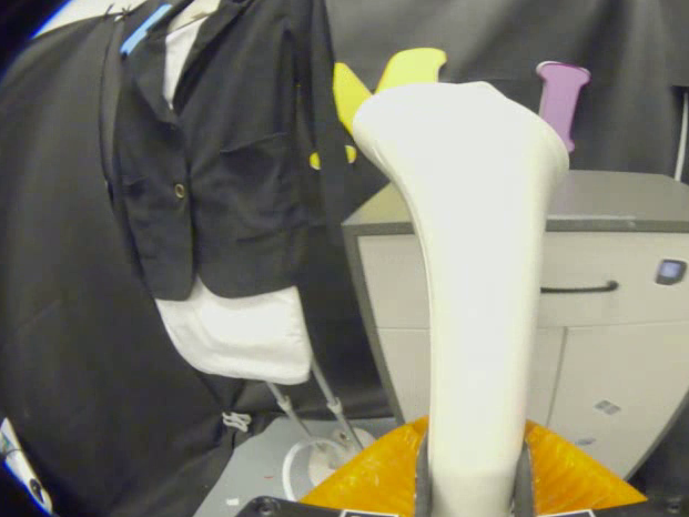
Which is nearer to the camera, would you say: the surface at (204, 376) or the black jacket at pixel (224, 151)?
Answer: The black jacket at pixel (224, 151) is closest.
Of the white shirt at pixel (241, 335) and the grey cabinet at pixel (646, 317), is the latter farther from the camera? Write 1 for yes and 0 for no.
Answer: 0
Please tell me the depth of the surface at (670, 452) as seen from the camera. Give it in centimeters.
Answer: Looks like 57 centimeters.
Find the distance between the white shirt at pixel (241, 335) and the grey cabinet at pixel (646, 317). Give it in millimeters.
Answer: roughly 601 millimeters
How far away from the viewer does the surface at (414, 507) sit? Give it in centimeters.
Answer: The camera is 7 centimeters from the surface at (414, 507).
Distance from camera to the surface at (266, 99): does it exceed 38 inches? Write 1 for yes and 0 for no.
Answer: 0
